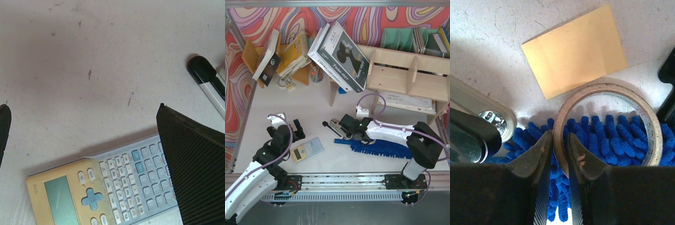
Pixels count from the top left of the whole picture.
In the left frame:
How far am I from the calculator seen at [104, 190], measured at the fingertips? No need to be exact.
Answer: Around 13 cm to the calculator seen at [104, 190].
